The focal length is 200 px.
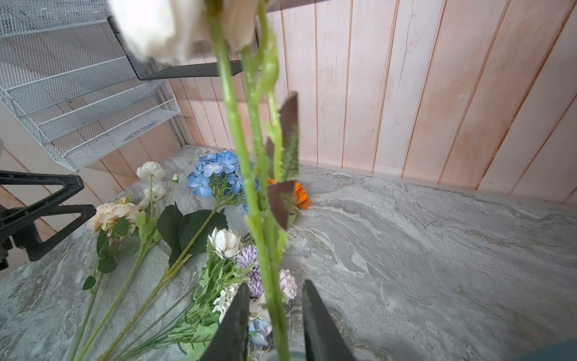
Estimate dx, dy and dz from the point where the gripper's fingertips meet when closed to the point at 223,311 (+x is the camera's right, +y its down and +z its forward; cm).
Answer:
(-5.8, 9.5, 13.9)

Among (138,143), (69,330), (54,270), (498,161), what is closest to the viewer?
(69,330)

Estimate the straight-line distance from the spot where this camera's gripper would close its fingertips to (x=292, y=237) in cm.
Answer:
30.6

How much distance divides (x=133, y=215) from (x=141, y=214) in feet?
0.159

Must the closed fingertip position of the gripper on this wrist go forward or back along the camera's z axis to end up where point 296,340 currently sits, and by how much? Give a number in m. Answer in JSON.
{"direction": "forward", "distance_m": 0.177}

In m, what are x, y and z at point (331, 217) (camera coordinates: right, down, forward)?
(0.118, 0.078, 0.412)

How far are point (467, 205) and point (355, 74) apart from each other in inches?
12.66

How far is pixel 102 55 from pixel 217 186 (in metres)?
0.534

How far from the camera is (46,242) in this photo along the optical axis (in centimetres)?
25.5

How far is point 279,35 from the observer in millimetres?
453

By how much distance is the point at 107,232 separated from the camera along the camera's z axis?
442 millimetres

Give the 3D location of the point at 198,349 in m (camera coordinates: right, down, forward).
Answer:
(-0.090, 0.193, 0.241)

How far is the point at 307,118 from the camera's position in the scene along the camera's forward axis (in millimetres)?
528

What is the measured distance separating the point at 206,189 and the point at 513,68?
1.790 ft

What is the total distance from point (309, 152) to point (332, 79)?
193 mm

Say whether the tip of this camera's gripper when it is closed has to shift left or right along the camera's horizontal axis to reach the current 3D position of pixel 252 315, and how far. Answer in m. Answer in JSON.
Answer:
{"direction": "left", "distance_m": 0.025}

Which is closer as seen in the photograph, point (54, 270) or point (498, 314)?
point (498, 314)

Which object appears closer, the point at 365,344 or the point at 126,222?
the point at 365,344

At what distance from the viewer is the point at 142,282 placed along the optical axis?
1.246 ft

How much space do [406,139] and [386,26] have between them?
8.37 inches

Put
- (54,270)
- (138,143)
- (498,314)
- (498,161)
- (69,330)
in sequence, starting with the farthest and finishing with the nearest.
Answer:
(138,143), (54,270), (498,161), (69,330), (498,314)

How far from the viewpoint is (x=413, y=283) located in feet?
0.979

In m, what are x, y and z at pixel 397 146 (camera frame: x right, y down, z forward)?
(0.281, -0.065, 0.459)

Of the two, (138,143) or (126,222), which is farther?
(138,143)

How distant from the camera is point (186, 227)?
16.57 inches

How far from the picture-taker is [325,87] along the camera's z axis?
0.465m

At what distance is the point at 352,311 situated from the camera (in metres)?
0.285
